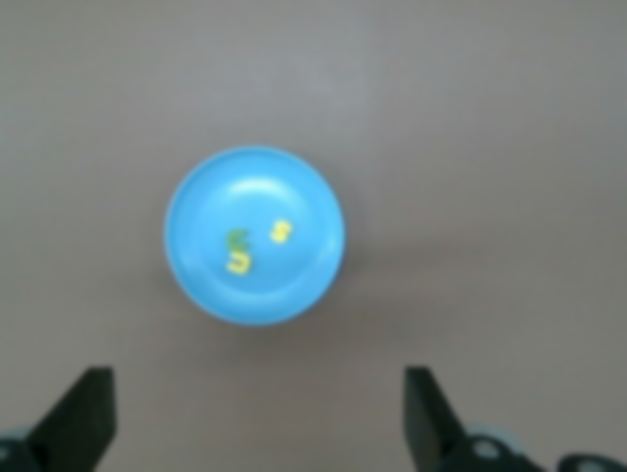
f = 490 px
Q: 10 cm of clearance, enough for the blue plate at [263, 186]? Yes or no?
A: No.
